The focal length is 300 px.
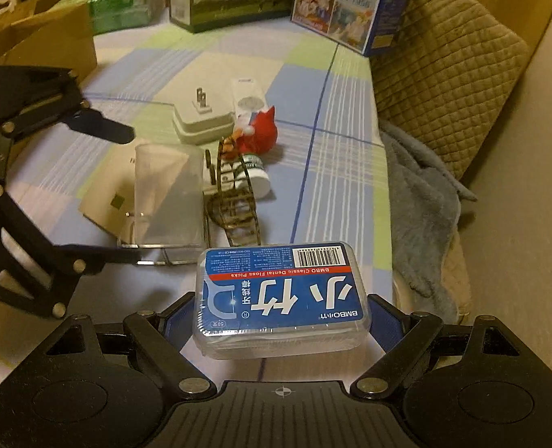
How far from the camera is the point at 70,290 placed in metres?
0.14

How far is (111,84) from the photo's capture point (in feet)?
1.26

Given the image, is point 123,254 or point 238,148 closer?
point 123,254

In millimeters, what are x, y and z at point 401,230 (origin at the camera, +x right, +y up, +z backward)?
(268, -14, -612)

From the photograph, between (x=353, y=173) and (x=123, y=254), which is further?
(x=353, y=173)

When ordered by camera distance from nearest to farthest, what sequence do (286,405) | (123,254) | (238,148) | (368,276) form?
(286,405) → (123,254) → (368,276) → (238,148)

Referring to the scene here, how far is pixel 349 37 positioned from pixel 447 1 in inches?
10.30

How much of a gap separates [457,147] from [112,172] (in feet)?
2.63

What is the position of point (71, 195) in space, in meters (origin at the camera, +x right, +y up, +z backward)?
(-0.208, 0.030, -0.258)

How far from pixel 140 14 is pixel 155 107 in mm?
372

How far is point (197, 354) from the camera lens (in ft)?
0.63

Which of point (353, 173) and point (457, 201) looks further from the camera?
point (457, 201)

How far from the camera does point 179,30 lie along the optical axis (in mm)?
518

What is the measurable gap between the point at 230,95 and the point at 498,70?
642mm

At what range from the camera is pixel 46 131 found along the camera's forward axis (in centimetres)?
31.3

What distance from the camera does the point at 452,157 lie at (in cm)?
72.5

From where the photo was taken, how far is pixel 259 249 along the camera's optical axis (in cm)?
14.6

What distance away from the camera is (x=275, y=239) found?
0.26m

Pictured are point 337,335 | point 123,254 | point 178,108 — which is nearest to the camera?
point 337,335

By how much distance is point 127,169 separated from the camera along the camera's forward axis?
0.24 metres

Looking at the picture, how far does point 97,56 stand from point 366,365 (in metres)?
0.64

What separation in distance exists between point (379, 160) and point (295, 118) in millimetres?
115

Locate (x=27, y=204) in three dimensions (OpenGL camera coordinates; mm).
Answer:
(-266, 21, -244)
